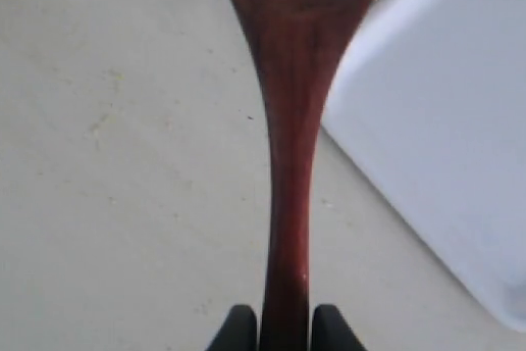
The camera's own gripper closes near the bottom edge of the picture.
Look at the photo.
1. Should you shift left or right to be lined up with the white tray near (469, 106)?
Right.
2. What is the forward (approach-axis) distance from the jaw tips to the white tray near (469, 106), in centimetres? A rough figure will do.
About 17 cm.
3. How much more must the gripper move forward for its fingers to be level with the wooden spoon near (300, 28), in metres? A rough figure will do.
About 0.01 m.
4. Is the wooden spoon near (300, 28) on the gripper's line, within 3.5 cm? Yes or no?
No.
